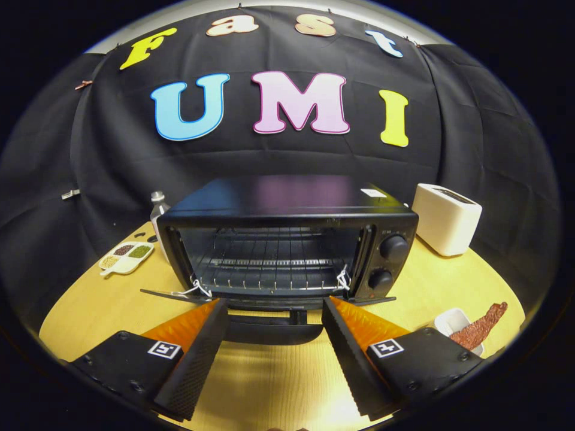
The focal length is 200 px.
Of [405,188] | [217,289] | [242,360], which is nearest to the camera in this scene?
[242,360]

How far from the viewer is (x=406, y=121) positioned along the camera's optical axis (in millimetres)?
652

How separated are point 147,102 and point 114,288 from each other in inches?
29.36

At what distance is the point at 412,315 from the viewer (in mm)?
236

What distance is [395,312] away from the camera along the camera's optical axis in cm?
25.1

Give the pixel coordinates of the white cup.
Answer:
[448,322]

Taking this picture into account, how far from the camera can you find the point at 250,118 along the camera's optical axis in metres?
0.603

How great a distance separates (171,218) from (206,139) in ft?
1.755

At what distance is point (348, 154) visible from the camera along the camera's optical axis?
68.7 centimetres

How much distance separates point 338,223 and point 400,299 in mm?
231

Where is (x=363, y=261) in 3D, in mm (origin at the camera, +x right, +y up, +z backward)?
(100, -67, -235)

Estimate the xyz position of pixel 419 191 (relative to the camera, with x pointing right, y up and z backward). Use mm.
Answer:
(395, 85, -486)

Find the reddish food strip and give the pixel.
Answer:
(479,327)

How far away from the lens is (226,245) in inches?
14.20

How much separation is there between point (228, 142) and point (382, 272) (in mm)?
643

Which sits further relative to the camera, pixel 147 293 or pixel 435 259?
pixel 435 259

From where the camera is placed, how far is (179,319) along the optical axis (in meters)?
0.093

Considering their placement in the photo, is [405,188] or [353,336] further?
[405,188]

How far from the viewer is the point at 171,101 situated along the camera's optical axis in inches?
20.06
